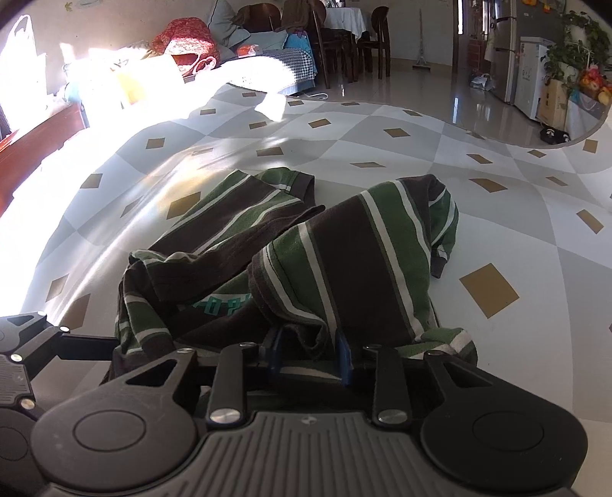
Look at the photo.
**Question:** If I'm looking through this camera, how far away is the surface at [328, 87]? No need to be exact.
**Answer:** 198cm

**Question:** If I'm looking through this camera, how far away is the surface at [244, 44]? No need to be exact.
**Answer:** 159cm

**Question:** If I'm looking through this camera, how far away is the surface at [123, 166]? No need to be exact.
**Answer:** 49cm

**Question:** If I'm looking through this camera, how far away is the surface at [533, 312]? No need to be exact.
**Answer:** 17cm

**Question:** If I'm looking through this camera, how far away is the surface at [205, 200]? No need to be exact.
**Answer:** 30cm

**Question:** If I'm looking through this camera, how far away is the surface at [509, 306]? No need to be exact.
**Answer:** 18cm

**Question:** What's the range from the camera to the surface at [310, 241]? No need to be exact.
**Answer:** 18cm

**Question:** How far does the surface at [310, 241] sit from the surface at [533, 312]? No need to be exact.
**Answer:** 19cm

